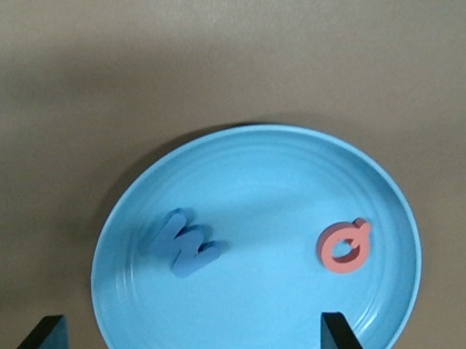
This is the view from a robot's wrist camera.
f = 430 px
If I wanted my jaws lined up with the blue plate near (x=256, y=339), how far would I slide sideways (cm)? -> 3.4 to the right
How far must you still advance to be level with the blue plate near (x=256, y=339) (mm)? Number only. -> 118
